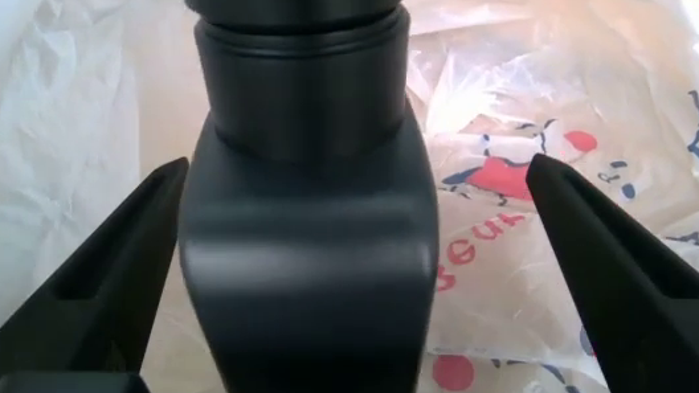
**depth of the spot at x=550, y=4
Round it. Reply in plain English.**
Relative to the camera, the spot at x=550, y=4 sits at a depth of 22 cm.

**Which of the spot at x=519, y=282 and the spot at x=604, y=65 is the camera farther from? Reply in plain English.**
When the spot at x=519, y=282 and the spot at x=604, y=65 are compared by camera distance, the farther is the spot at x=604, y=65.

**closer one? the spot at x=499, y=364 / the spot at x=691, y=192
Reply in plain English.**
Of the spot at x=499, y=364 and the spot at x=691, y=192, the one in front from the camera's view is the spot at x=499, y=364.

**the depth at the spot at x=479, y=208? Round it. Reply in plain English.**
The spot at x=479, y=208 appears at a camera distance of 21 cm.

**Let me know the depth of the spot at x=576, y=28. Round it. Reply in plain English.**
The picture puts the spot at x=576, y=28 at a depth of 23 cm.

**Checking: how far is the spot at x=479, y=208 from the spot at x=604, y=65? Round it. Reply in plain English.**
A string stretched from the spot at x=479, y=208 to the spot at x=604, y=65 would measure 11 cm.

